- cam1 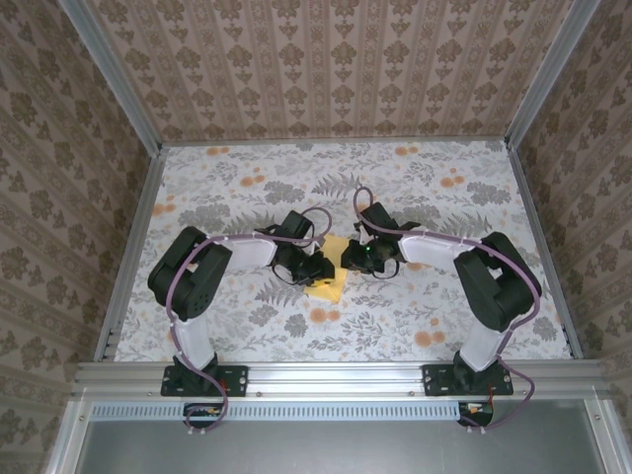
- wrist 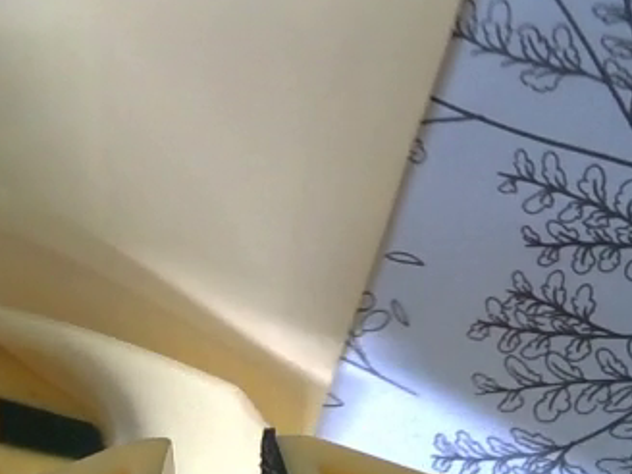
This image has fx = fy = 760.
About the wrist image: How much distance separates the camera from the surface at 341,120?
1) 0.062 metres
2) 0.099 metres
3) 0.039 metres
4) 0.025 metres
2
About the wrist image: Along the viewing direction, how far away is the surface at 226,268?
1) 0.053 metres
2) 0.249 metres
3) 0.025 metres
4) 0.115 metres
4
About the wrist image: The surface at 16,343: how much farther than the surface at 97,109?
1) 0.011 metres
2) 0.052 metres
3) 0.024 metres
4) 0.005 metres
3
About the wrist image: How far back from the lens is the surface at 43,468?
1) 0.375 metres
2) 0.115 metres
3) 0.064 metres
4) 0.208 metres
2
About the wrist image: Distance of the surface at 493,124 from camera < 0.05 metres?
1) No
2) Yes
1
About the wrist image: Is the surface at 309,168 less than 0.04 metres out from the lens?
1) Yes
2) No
2
